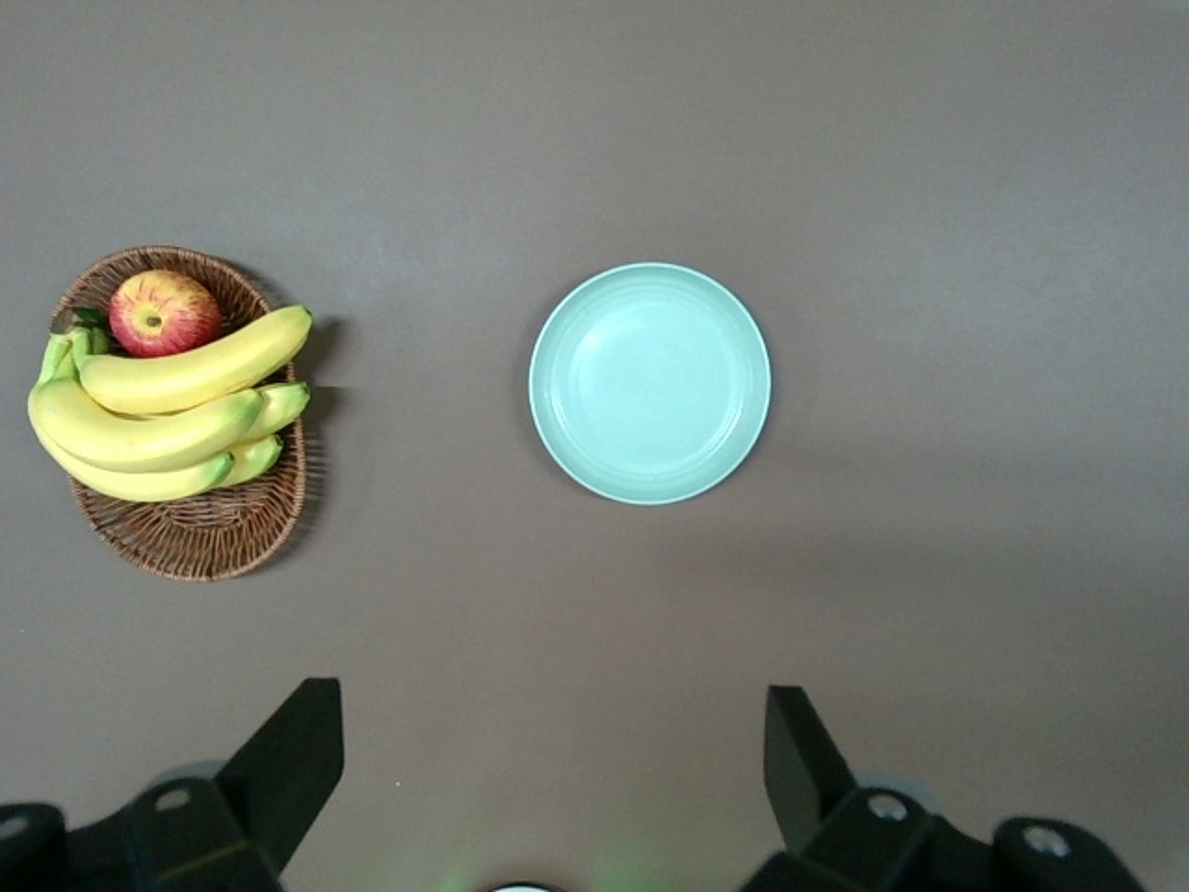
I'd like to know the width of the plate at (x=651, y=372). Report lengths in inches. 7.8
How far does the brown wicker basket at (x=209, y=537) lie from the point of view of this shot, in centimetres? 62.9
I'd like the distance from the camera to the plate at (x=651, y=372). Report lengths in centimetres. 61.0
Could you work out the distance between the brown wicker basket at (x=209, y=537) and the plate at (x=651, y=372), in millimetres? 413
